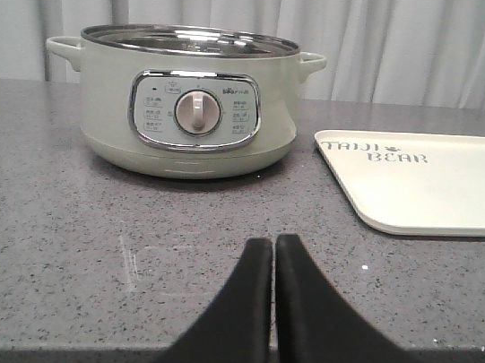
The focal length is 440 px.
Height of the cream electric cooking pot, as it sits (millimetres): 133
